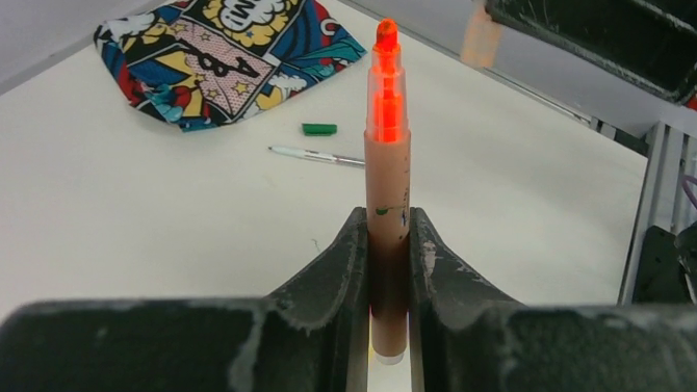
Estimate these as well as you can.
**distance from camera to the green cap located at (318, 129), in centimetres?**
54.0 centimetres

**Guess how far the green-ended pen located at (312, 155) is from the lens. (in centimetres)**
51.9 centimetres

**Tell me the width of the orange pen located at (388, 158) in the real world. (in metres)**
0.010 metres

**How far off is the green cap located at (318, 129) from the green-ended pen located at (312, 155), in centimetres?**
3.8 centimetres

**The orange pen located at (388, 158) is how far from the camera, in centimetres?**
10.3 centimetres

